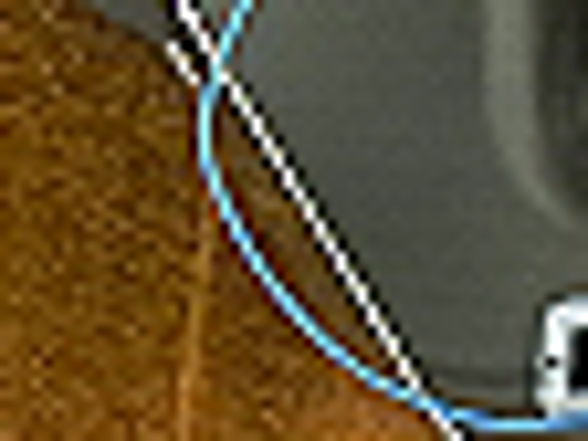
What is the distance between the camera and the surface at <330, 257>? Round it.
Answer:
38 centimetres.
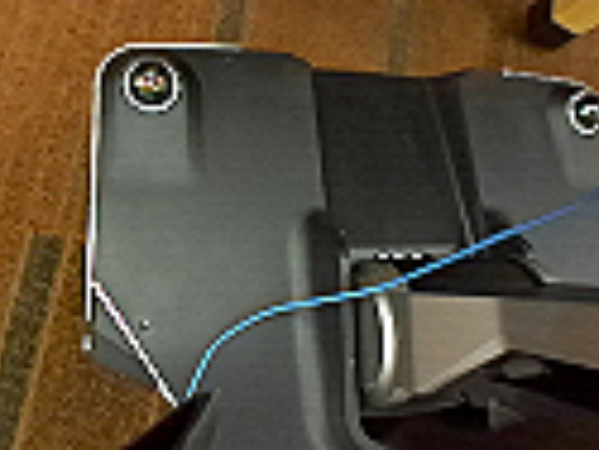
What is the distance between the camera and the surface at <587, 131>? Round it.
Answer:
58 centimetres.
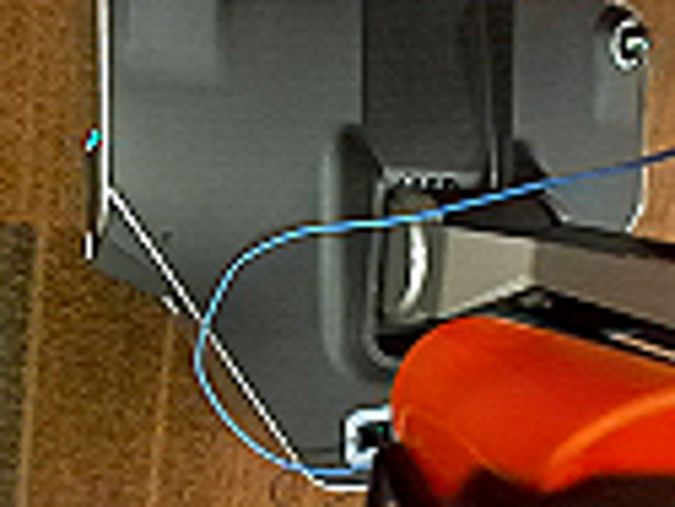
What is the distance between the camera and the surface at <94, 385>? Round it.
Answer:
69 centimetres.
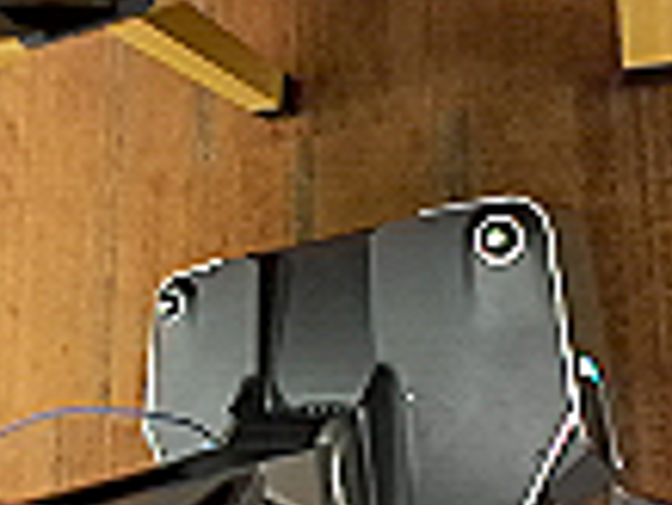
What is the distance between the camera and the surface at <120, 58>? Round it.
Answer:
149 centimetres.
